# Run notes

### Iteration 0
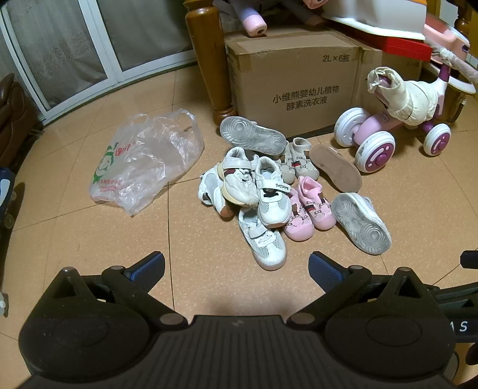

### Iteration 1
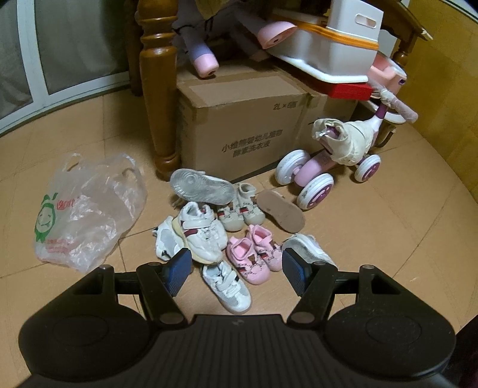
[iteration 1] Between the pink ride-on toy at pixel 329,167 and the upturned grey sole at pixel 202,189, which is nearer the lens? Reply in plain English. Checking the upturned grey sole at pixel 202,189 against the pink ride-on toy at pixel 329,167, the one with less depth is the upturned grey sole.
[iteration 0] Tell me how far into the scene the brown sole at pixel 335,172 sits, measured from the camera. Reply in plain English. Along the camera's viewing axis, the brown sole at pixel 335,172 is 53.6 cm out.
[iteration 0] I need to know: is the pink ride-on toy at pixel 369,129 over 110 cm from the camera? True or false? false
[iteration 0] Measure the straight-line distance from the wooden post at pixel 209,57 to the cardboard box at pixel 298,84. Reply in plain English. The Euclidean distance from the wooden post at pixel 209,57 to the cardboard box at pixel 298,84 measures 24.3 cm.
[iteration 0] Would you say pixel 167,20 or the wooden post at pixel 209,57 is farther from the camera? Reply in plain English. When pixel 167,20 and the wooden post at pixel 209,57 are compared by camera distance, the farther is pixel 167,20.
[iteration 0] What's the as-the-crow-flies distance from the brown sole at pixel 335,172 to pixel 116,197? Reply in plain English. Measured in 3D, the distance from the brown sole at pixel 335,172 to pixel 116,197 is 60.1 cm.
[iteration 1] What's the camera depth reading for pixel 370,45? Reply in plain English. The range from the camera to pixel 370,45 is 47.8 cm.
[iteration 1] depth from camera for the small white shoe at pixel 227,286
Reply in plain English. The small white shoe at pixel 227,286 is at a depth of 48.0 cm.
